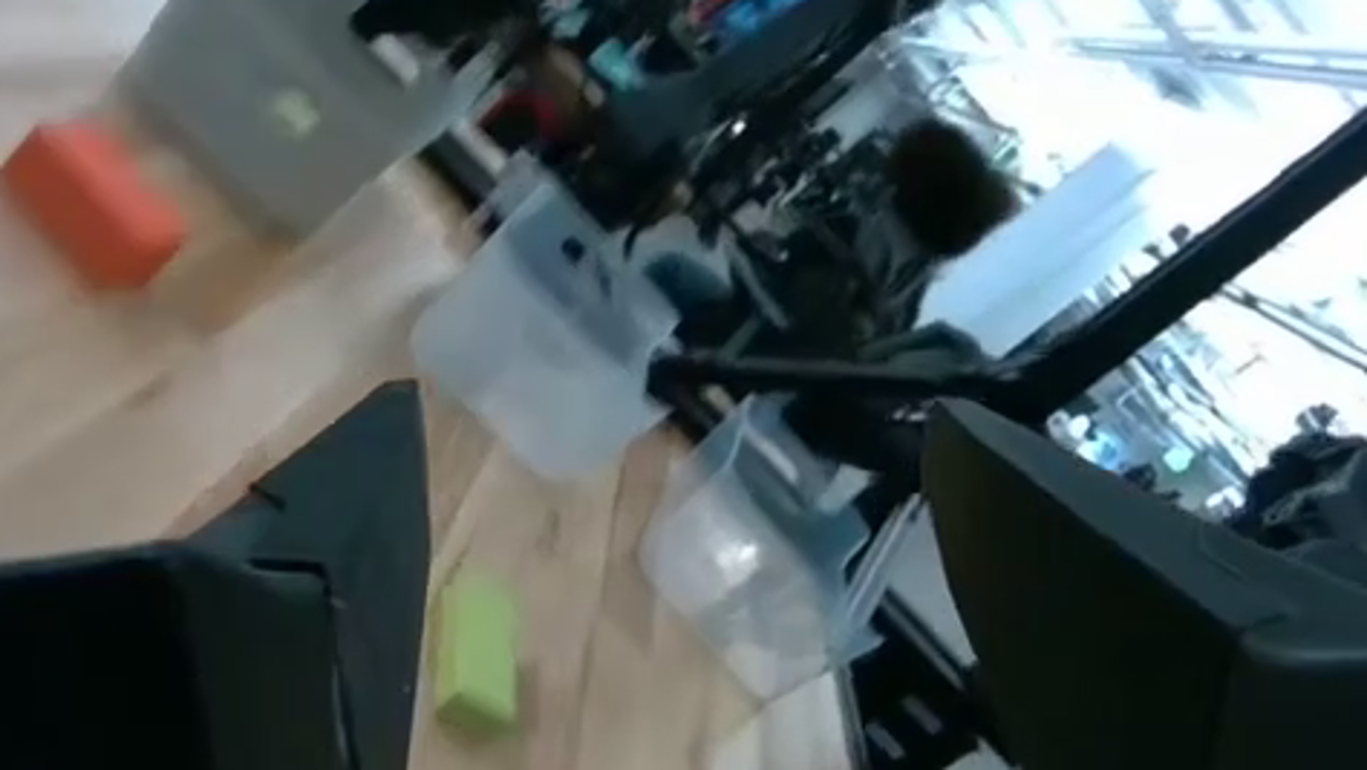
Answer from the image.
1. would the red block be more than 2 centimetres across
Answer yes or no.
Yes
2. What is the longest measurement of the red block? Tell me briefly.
Around 6.7 centimetres long.
